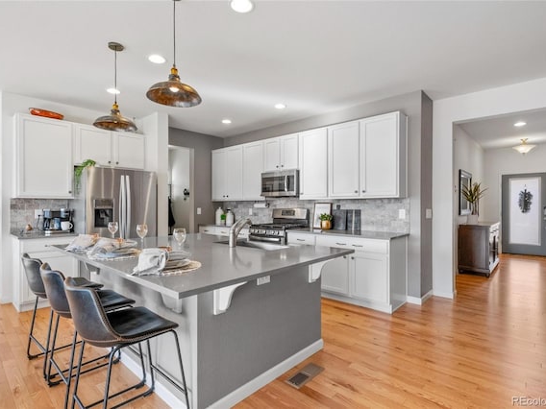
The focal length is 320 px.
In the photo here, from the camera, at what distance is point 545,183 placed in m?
7.41

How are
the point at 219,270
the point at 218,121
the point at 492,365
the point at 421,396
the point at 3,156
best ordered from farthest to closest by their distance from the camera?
the point at 218,121 → the point at 3,156 → the point at 492,365 → the point at 421,396 → the point at 219,270

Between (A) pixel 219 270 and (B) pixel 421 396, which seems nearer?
(A) pixel 219 270

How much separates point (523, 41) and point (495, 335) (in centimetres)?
259

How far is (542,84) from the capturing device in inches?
138

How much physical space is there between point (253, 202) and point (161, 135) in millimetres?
1929

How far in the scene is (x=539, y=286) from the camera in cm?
481

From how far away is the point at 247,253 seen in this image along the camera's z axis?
2.23 m

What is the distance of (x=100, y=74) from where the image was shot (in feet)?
10.8

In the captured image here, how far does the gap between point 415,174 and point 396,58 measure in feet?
4.83

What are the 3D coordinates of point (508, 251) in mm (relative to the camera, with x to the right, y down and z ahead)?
(5743, 1141, 7981)

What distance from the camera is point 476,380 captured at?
225 centimetres

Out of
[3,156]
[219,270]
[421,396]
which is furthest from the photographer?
[3,156]

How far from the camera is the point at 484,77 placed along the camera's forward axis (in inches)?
136

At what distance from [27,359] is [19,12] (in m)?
2.61

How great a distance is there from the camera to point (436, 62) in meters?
3.11

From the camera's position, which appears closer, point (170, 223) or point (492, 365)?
point (492, 365)

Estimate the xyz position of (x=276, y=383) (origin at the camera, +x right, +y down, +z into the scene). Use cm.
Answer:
(2, 121, 217)

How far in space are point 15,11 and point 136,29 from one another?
31.4 inches

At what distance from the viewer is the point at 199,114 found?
15.8ft

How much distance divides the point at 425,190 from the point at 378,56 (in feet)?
6.05

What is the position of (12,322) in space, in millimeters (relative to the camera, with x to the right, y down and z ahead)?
(-2718, 1231, 3298)

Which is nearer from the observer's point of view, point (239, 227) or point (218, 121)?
point (239, 227)
